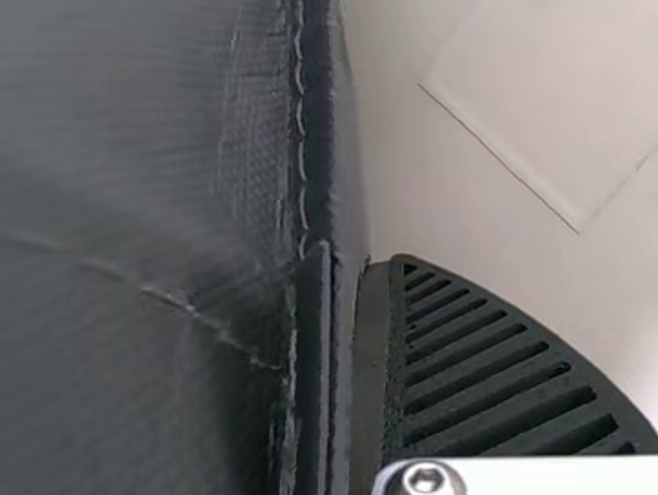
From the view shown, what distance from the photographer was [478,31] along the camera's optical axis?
0.170 metres

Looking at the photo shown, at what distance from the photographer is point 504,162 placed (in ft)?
0.523

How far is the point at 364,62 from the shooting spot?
196 mm

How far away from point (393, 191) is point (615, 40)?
0.211 feet

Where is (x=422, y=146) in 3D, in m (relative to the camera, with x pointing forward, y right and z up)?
(0.177, 0.024, 0.025)

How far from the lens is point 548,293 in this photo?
0.147m

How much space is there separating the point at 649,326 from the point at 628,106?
4.5 cm

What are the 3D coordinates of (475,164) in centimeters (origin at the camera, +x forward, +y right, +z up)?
(16.5, 3.4, 1.9)

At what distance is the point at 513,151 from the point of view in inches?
6.24

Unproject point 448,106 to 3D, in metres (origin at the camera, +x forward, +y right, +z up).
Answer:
(0.174, 0.029, 0.035)

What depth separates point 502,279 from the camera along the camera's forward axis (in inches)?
6.11

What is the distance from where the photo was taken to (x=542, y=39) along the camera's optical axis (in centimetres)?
15.8

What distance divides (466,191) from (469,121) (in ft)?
0.058

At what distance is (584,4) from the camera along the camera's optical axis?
0.151m

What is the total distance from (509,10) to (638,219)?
6.2 centimetres

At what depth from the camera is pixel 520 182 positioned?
15.6cm

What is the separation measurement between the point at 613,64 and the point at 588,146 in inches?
0.71
